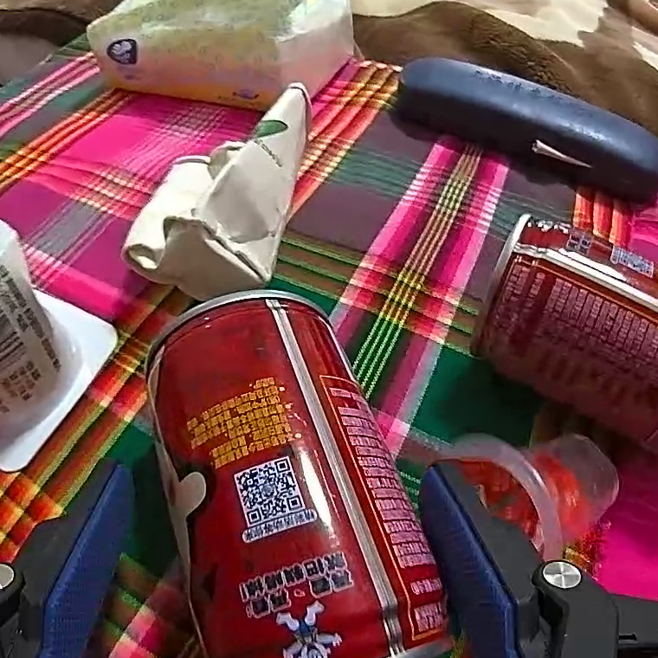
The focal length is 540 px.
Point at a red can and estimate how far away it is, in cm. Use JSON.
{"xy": [315, 589], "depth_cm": 8.3}
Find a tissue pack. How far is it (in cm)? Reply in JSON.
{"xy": [229, 22], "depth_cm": 24.3}
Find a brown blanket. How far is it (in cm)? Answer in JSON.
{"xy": [609, 18], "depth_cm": 57.8}
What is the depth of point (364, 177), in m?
0.228
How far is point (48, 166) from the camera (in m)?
0.252
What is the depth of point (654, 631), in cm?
6.0
